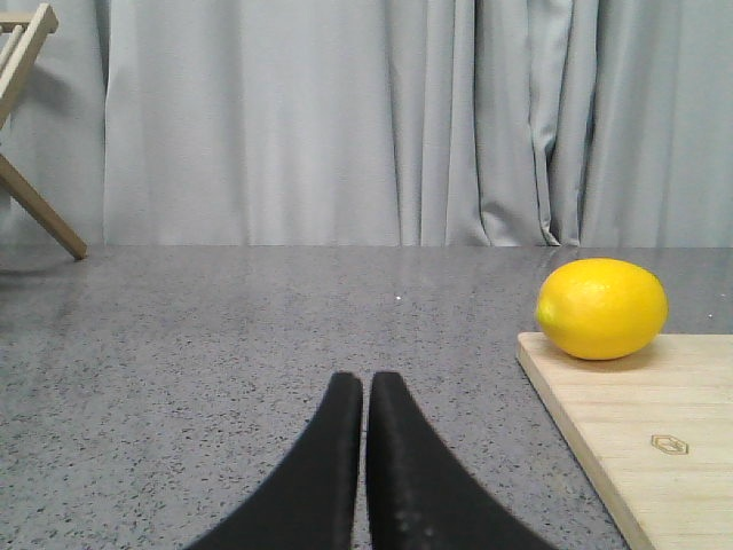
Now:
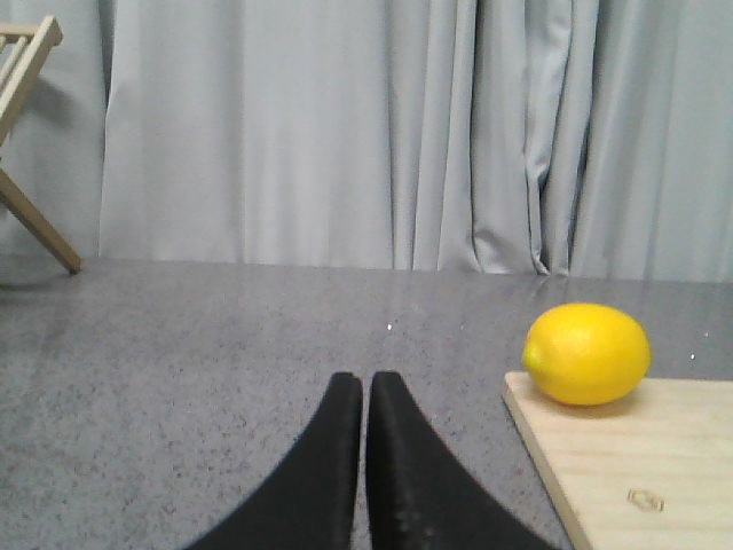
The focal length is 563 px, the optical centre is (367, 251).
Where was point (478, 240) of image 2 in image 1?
[485, 213]
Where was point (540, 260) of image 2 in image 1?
[549, 231]
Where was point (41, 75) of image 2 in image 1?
[38, 62]
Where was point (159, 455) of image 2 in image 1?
[168, 420]
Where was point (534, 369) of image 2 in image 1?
[548, 325]
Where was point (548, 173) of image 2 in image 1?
[554, 143]
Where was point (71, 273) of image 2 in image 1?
[77, 259]
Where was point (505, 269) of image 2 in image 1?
[514, 242]
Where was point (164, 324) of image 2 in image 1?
[170, 303]
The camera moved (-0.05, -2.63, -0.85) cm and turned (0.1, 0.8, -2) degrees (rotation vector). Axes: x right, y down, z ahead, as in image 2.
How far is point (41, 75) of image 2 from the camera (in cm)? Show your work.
In image 1: (38, 62)
Lens distortion: small
Corrected for the turn = (38, 62) rotated by (-0.1, -0.8, 2) degrees = (34, 50)
Shift in y = 50 - 75 = -25 px
Pixels from centre = 50 - 251 = -201 px
Depth = (focal length * move down - pixels from centre * move ahead) / shift = (563 * (-2.63) - (-201) * (-0.85)) / (-25) = (-1480.69 - 170.85) / (-25) = -1651.54 / (-25) = 66.1 cm
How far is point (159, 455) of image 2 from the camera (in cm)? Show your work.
In image 1: (168, 420)
Lens distortion: small
Corrected for the turn = (168, 420) rotated by (-0.1, -0.8, 2) degrees = (153, 415)
Shift in y = 415 - 455 = -40 px
Pixels from centre = 415 - 251 = 164 px
Depth = (focal length * move down - pixels from centre * move ahead) / shift = (563 * (-2.63) - 164 * (-0.85)) / (-40) = (-1480.69 - (-139.4)) / (-40) = -1341.29 / (-40) = 33.5 cm
